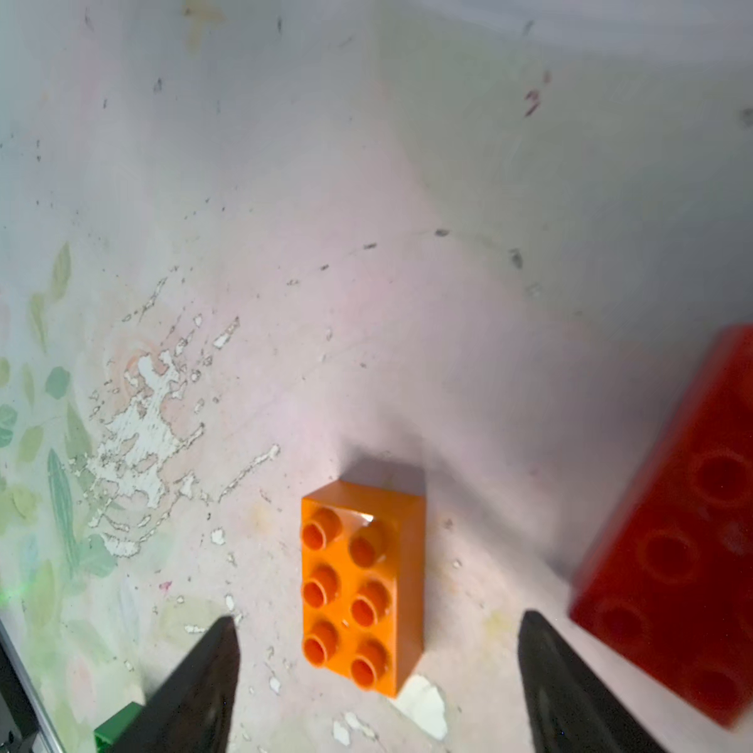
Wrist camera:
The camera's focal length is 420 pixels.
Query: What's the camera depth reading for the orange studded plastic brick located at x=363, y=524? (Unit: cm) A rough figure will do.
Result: 12
